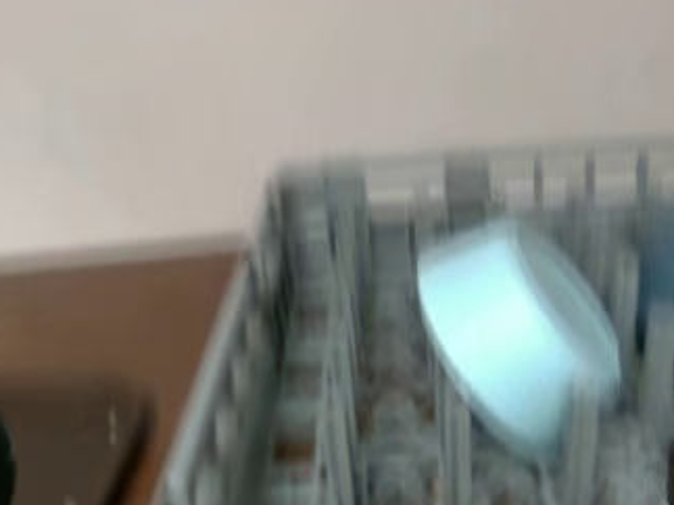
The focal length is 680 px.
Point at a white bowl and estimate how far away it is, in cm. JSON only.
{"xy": [512, 309], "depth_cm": 30.6}
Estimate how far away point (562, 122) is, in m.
0.61
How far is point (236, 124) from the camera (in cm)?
59.9
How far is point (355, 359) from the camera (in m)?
0.40
